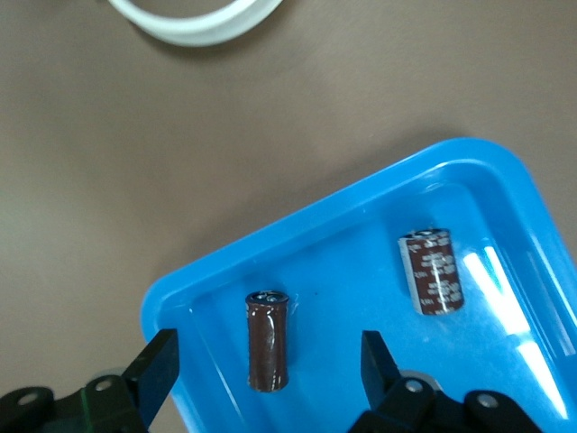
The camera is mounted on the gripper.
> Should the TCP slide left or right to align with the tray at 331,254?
right
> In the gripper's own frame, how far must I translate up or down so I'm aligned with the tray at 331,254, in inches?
up by 1.3in
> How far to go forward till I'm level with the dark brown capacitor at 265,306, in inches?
2.3in
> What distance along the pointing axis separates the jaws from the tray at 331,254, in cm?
7.4cm
